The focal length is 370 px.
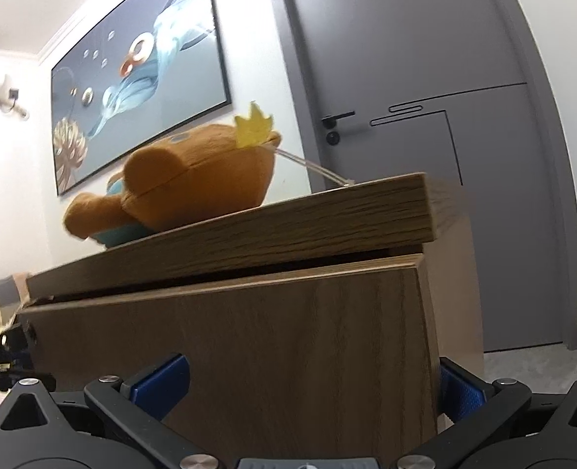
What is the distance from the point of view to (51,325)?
0.775 ft

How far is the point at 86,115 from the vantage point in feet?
6.202

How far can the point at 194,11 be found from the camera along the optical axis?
148.3cm

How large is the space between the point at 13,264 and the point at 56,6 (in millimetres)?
1777

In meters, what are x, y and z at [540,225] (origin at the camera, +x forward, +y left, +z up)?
(1.064, -0.871, 0.052)

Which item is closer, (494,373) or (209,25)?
(494,373)

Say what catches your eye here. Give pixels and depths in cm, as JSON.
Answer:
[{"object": "grey door", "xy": [410, 88], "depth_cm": 121.4}]

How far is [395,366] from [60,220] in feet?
8.448

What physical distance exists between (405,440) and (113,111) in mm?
2086

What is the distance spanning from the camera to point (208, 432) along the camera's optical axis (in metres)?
0.156

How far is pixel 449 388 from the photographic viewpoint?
10.4cm

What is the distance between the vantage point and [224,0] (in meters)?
1.435

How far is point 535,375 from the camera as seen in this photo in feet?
3.044

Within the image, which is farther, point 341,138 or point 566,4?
point 341,138

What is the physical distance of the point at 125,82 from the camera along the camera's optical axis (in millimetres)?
1716

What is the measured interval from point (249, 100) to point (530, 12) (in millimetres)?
1123

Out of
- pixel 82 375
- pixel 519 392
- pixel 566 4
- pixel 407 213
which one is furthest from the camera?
pixel 566 4

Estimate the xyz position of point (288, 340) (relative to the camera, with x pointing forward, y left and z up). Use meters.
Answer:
(0.126, 0.000, -0.037)
